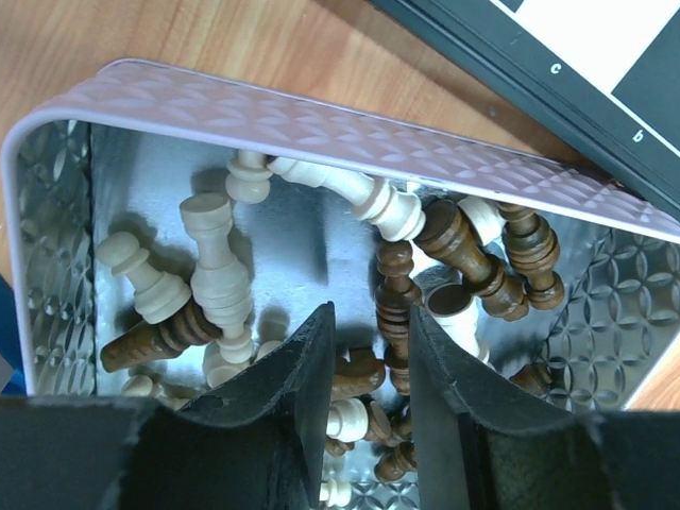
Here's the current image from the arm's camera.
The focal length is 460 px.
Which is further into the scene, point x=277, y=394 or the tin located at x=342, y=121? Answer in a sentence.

Of point x=277, y=394 and the tin located at x=342, y=121, the more distant from the viewpoint is the tin located at x=342, y=121.

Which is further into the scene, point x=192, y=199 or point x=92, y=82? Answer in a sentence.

Of point x=192, y=199 and point x=92, y=82, the more distant from the viewpoint is point x=192, y=199.

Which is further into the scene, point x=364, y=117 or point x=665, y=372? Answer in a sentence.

Of point x=364, y=117 and point x=665, y=372, the more distant from the viewpoint is point x=665, y=372.

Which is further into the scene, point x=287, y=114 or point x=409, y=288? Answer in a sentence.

Of point x=287, y=114 and point x=409, y=288, the more distant from the viewpoint is point x=409, y=288.

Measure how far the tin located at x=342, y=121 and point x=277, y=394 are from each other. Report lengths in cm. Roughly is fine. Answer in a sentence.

A straight line from the tin located at x=342, y=121 to point x=277, y=394 would be 7 centimetres long.

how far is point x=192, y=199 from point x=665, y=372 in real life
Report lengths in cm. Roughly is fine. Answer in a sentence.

The straight-line distance between point x=665, y=372 and point x=192, y=199 is 23 centimetres.

